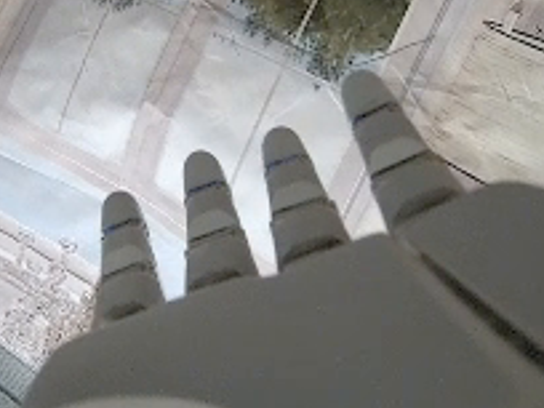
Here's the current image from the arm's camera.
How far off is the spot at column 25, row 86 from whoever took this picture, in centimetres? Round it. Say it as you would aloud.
Sixty-one centimetres.
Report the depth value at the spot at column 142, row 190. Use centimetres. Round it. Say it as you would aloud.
Sixty centimetres.
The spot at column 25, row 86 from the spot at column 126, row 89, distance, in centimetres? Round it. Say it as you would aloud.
Thirteen centimetres.
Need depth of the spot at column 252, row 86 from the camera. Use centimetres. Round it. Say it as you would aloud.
Fifty-five centimetres.
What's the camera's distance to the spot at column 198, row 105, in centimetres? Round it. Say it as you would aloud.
Fifty-six centimetres.
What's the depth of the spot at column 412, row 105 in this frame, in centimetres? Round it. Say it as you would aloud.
Fifty-four centimetres.
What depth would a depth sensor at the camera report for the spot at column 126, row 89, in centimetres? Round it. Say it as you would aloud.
Fifty-eight centimetres.
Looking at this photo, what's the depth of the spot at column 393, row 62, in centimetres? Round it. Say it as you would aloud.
Fifty-four centimetres.
